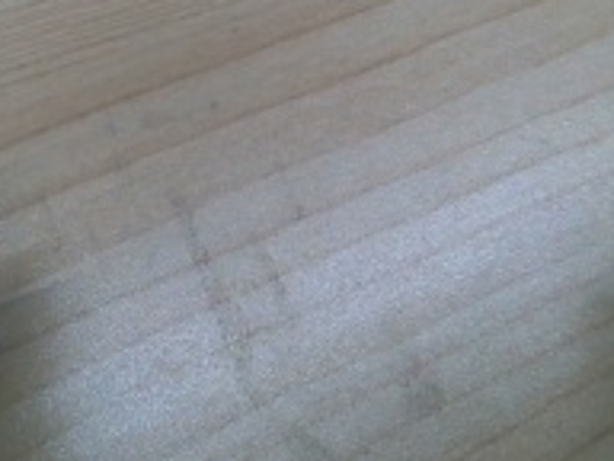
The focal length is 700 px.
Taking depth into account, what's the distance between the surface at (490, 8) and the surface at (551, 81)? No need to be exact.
17 mm
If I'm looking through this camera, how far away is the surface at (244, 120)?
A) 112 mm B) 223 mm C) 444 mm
A) 112 mm
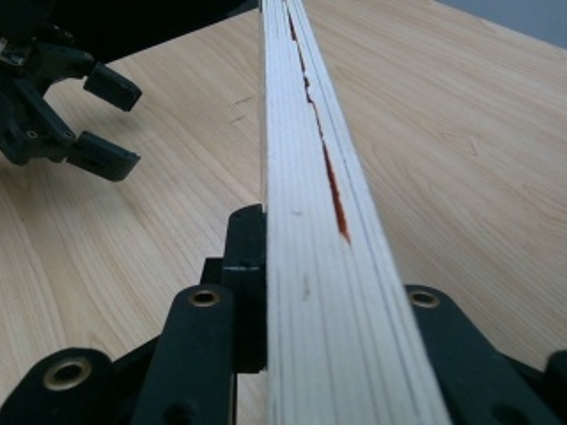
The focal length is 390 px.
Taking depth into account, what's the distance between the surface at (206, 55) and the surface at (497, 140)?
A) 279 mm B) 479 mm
A) 279 mm
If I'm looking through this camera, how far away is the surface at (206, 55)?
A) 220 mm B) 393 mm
B) 393 mm
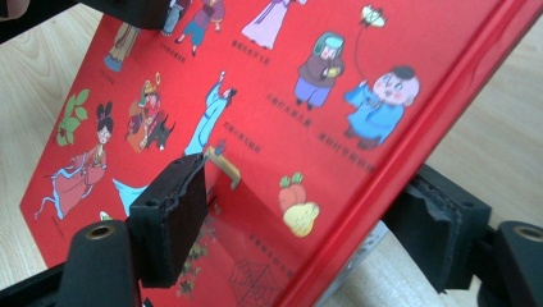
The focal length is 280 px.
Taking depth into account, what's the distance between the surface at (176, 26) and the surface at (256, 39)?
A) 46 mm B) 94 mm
A) 46 mm
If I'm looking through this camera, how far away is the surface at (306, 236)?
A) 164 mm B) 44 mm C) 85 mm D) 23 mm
C) 85 mm
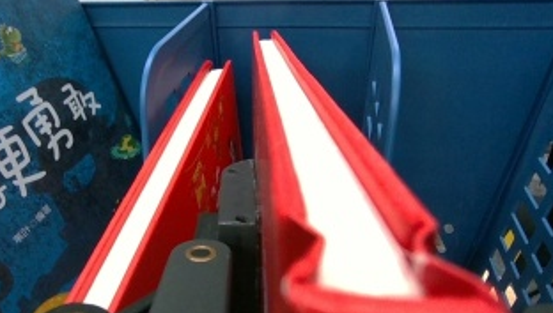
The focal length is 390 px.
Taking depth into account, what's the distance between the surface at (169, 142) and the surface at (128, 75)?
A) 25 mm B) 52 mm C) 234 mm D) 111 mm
D) 111 mm
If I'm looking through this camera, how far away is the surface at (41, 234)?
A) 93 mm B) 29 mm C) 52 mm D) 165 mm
D) 165 mm
